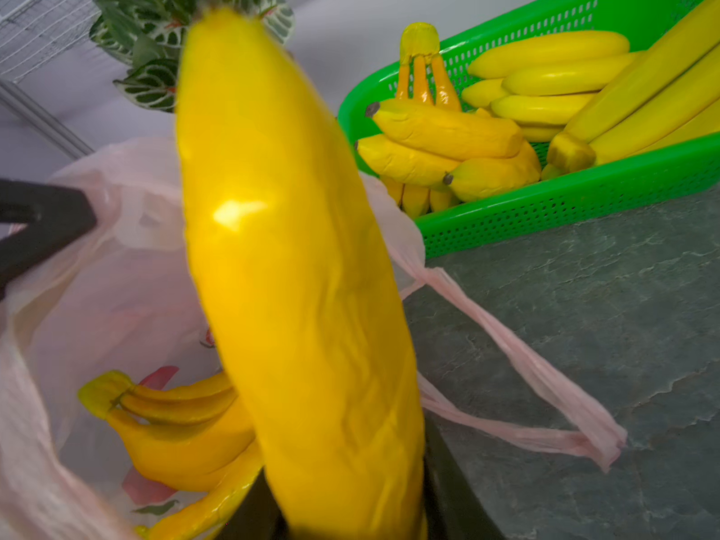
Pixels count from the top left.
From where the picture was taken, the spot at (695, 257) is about 255 mm away.
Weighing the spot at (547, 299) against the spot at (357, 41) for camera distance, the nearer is the spot at (547, 299).
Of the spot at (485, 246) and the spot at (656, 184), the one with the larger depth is the spot at (485, 246).
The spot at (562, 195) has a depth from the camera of 249 mm.
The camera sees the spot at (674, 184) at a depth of 253 mm.
